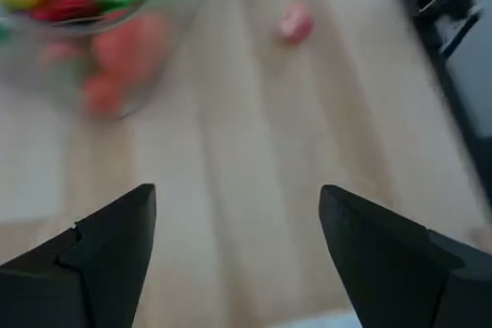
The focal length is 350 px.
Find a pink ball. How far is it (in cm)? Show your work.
Pixel: (296, 28)
Edges: (283, 17), (311, 31)
Apparent size = √((311 − 283)² + (31 − 17)²) = 31 px
Physical size ≈ 2.3 cm
Distance from the camera = focal length × physical size / apparent size = 350 × 2.3 / 31 = 26.0 cm
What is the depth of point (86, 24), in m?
0.205
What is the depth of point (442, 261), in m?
0.061
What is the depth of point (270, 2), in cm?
27.6
